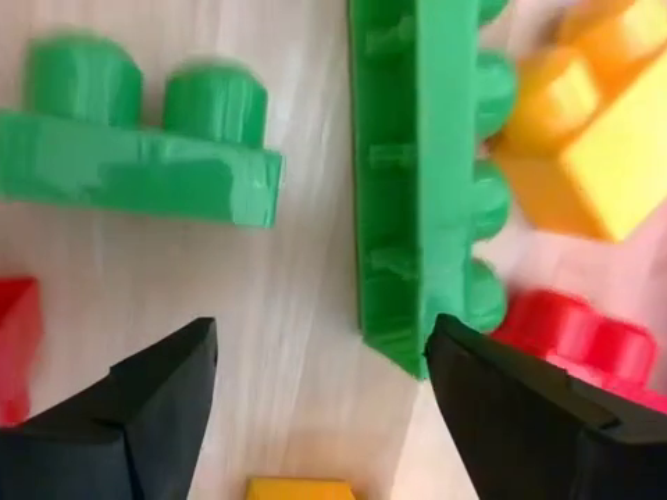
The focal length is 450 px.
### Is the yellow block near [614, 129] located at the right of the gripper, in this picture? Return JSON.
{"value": true}

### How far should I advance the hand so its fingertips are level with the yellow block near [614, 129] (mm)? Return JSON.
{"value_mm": 40}

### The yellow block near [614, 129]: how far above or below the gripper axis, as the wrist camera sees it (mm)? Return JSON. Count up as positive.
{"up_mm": 43}

